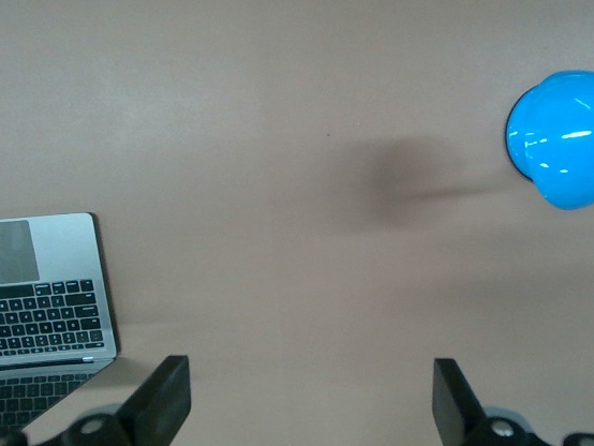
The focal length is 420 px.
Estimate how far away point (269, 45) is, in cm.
54.2
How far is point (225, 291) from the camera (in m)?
0.588
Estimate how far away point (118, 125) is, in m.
0.551
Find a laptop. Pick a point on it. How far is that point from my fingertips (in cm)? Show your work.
Where the fingertips would meet: at (315, 367), depth ≈ 16.4 cm
Laptop: at (55, 327), depth ≈ 57.8 cm
Forward = object depth - fingertip depth = 57.8 - 16.4 = 41.4 cm
Right of the fingertips ≈ -39.4 cm
Down from the fingertips ≈ 9.7 cm
Straight-line distance = sqrt(forward^2 + right^2 + down^2) = sqrt(41.4^2 + (-39.4)^2 + 9.7^2) = 58.0 cm
